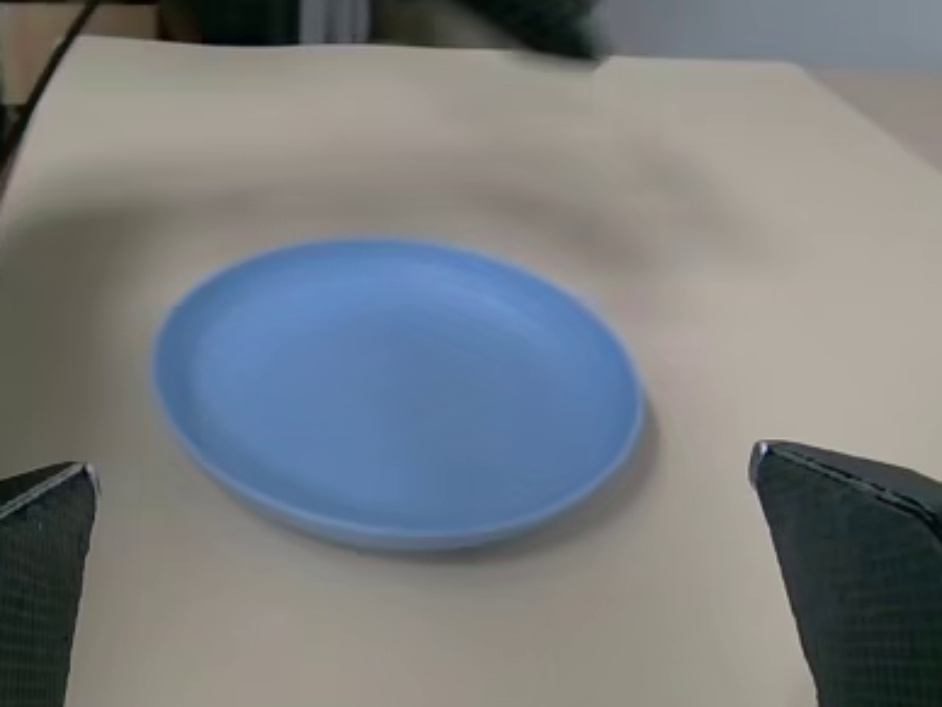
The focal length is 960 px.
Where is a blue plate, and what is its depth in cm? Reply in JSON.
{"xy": [399, 387], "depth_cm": 39.2}
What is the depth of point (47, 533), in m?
0.084
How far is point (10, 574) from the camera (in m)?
0.076
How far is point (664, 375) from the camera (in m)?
0.416
